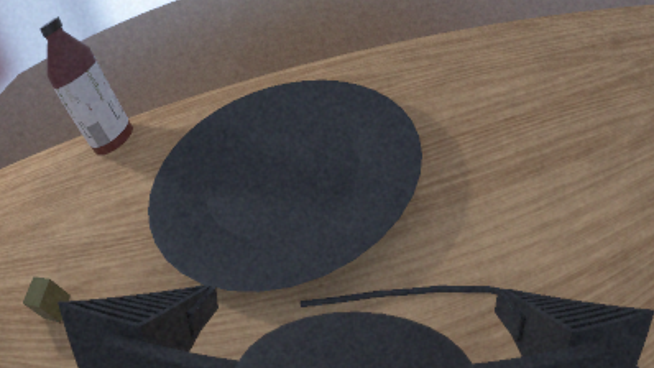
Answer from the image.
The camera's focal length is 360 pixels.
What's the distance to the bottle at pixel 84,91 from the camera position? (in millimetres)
371
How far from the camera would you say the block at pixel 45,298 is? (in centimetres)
25
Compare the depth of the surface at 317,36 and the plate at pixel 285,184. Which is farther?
surface at 317,36
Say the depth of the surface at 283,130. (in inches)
15
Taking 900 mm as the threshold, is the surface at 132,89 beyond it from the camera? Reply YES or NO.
YES
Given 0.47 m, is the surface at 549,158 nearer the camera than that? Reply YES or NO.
YES
